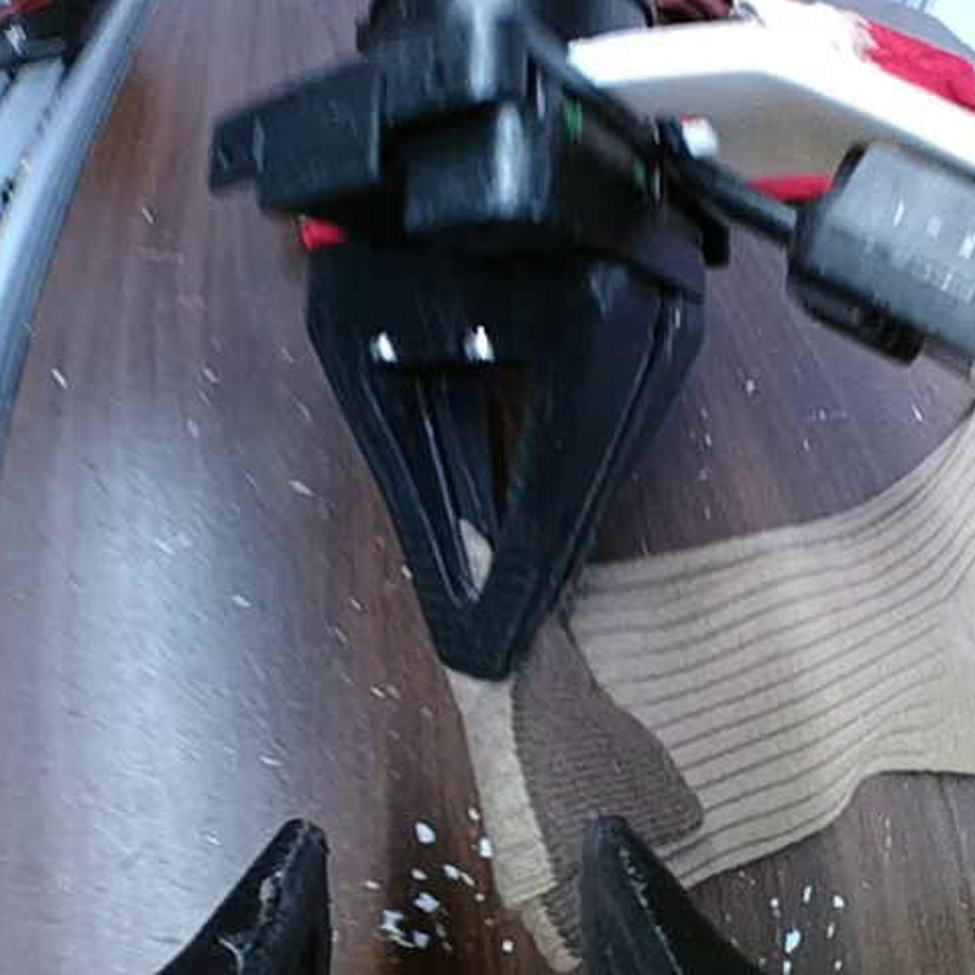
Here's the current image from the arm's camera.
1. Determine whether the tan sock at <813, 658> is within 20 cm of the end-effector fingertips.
yes
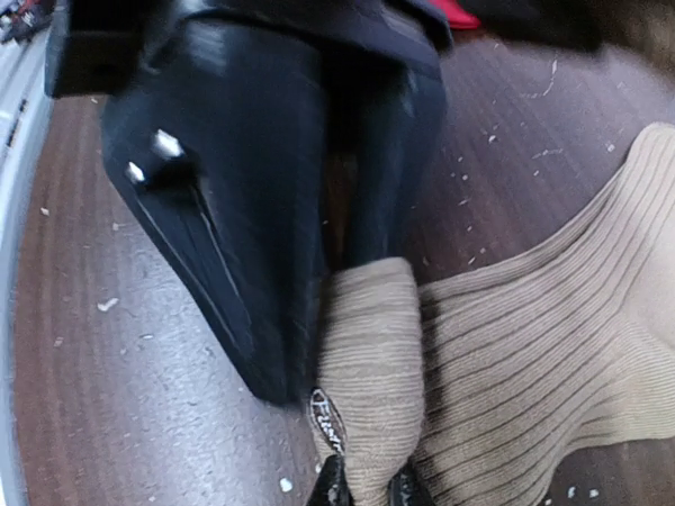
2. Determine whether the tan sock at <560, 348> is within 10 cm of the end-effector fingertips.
yes
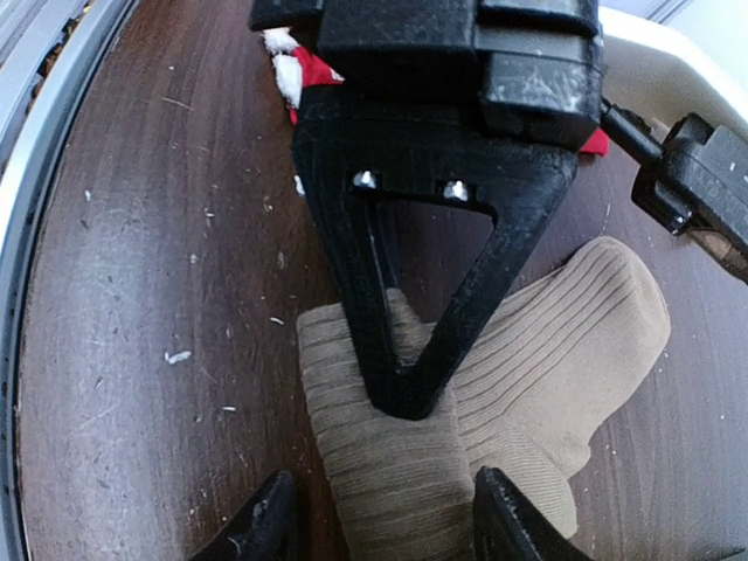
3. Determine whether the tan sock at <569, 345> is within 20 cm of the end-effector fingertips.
yes
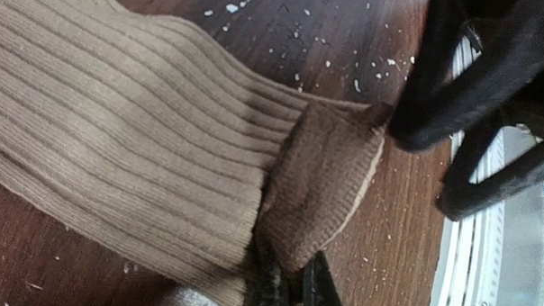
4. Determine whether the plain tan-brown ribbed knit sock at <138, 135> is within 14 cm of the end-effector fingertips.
yes
